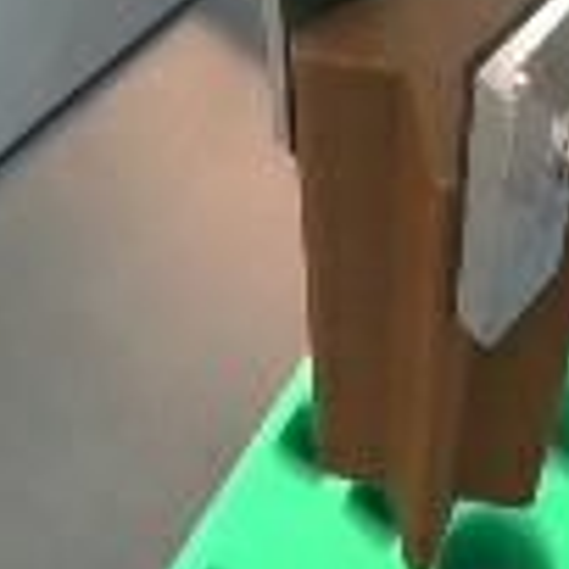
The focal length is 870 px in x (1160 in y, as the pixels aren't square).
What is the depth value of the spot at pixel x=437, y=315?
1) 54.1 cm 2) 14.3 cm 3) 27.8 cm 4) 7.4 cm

2

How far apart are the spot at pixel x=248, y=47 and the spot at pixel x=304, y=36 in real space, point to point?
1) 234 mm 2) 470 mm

2

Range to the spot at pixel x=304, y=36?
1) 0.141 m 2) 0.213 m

1

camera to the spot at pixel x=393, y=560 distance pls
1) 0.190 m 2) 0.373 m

2

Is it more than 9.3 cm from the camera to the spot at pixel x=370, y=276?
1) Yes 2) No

1

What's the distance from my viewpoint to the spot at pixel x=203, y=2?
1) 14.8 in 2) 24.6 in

2

